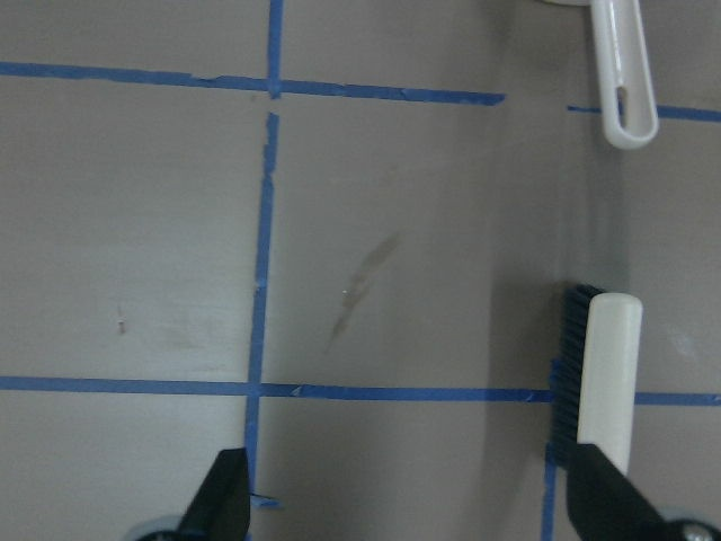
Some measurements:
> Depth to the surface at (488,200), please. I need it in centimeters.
42.1
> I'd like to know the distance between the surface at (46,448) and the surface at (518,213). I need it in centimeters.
40.9
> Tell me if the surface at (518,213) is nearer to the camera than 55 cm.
yes
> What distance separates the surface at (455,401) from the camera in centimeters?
41.9
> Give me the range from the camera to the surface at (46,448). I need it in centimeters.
39.5
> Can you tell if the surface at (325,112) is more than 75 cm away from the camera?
no
